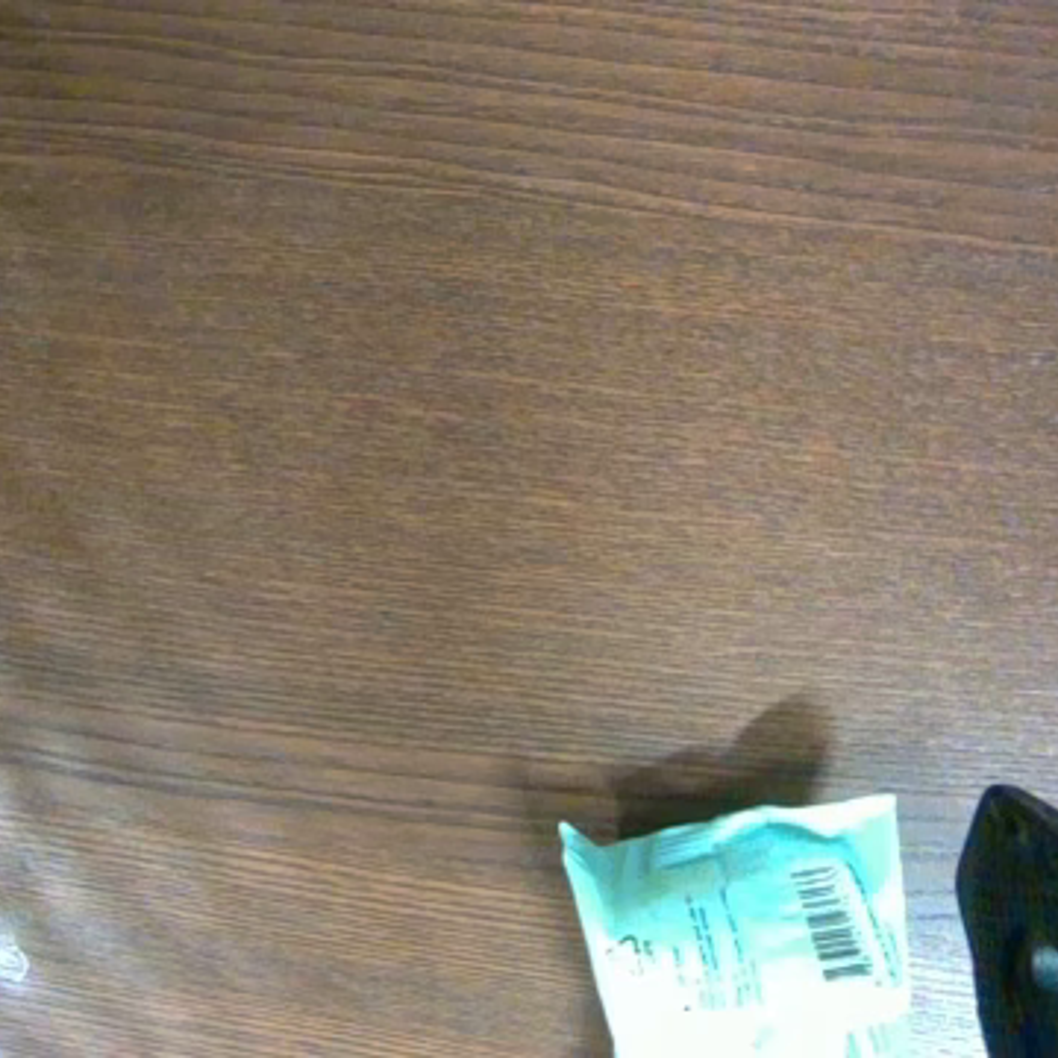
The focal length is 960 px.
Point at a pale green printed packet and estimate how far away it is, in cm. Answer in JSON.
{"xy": [742, 906], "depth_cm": 21.5}
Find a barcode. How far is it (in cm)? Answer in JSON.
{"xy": [815, 880], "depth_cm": 21.7}
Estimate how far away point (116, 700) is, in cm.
25.8
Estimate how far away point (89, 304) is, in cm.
25.1
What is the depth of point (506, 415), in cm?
24.2
